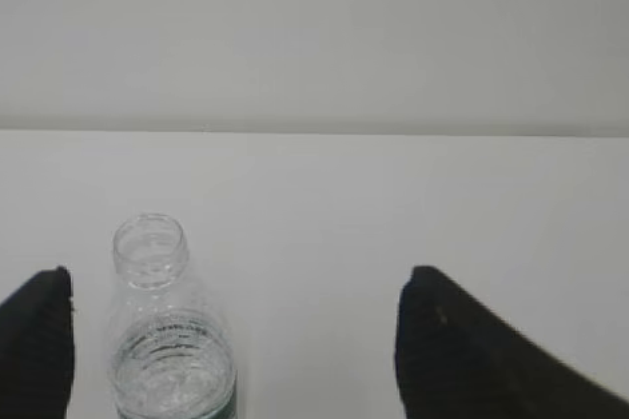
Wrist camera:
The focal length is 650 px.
To be level with the bottle at (168, 359), the gripper must still advance one hundred twenty-nine millimetres.
The horizontal offset in the image from the tool tip to the bottle at (168, 359) is twenty-five millimetres to the left.
